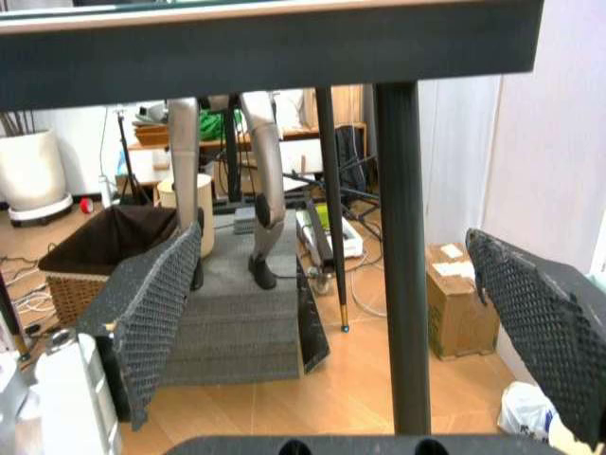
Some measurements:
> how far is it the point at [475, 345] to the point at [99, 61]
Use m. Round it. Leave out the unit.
1.20
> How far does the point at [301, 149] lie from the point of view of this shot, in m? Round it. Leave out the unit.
2.35
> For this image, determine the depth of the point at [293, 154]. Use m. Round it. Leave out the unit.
2.35
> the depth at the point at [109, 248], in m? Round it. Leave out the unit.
1.27
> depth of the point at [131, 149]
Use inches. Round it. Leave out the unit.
88
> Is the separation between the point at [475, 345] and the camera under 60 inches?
yes
